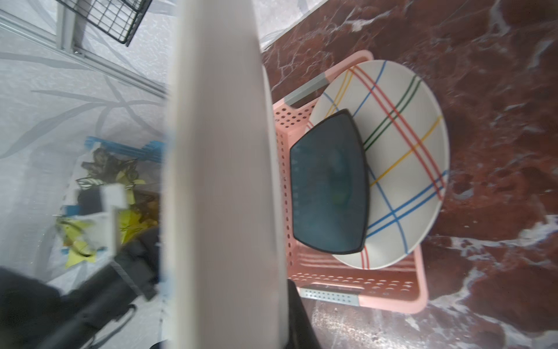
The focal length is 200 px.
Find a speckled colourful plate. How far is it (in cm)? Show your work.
Position in the image: (396, 113)
Endpoints: (364, 62), (403, 257)
Span in pixels = sqrt((403 - 364)^2 + (257 - 62)^2) = 199 px
True span: about 21.5 cm
Distance = focal length * true span / span in pixels = 200 * 21.5 / 199 = 21.6 cm
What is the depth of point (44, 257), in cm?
50.8
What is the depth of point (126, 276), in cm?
22.2
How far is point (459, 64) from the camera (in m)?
0.256
